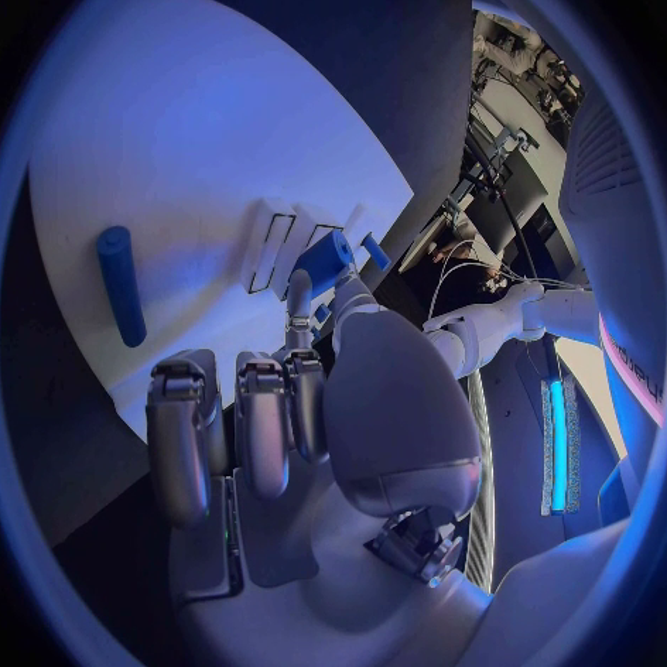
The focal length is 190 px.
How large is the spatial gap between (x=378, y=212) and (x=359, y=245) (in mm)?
41

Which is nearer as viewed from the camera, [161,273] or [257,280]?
[161,273]

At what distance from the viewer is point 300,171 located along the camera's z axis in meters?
0.098

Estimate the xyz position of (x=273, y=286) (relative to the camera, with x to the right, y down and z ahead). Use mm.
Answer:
(-47, -30, 142)

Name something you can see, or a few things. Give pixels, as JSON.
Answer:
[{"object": "blue cylinder", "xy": [120, 286]}]

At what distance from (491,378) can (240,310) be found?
3246 mm

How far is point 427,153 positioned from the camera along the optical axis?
7.87 inches

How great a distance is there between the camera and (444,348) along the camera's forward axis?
0.305m

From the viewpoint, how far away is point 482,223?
1.001m

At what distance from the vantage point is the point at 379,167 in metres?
0.147

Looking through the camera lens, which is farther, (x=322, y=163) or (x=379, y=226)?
(x=379, y=226)

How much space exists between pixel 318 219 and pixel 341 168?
0.123 feet

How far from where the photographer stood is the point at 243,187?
79 millimetres

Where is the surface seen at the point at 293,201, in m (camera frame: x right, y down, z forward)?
(-0.026, -0.069, 0.111)

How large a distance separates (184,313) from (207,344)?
0.155ft

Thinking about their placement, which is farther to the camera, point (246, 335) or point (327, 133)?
point (246, 335)

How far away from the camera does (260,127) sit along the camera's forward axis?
6.2 centimetres

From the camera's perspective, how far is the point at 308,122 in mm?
75
